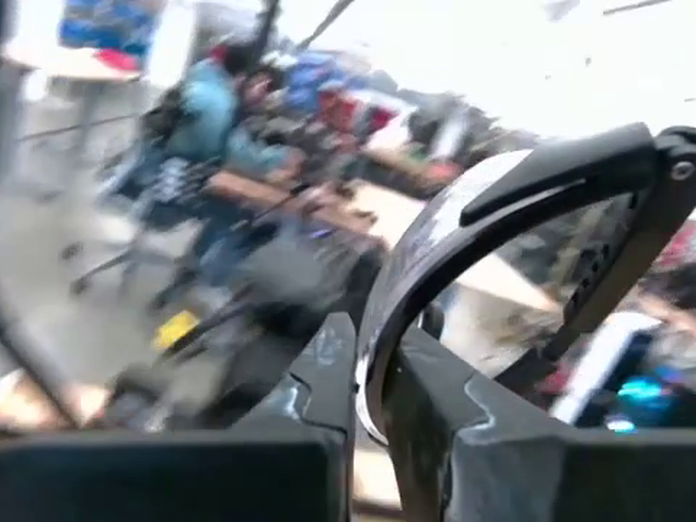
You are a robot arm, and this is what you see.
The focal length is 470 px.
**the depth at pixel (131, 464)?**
1.3 inches

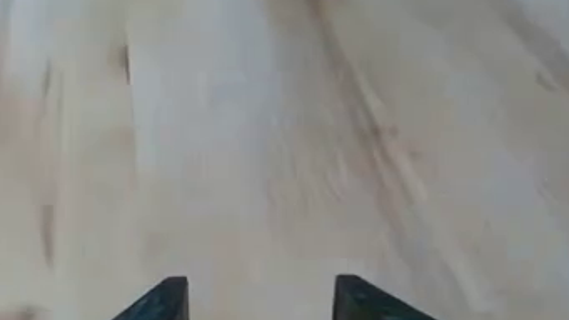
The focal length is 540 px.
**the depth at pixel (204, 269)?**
9.2 inches

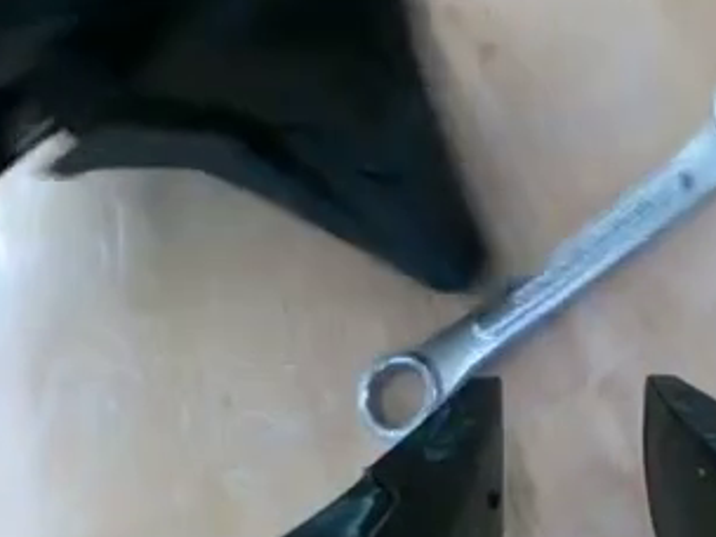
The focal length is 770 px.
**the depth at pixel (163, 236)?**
7.9 inches

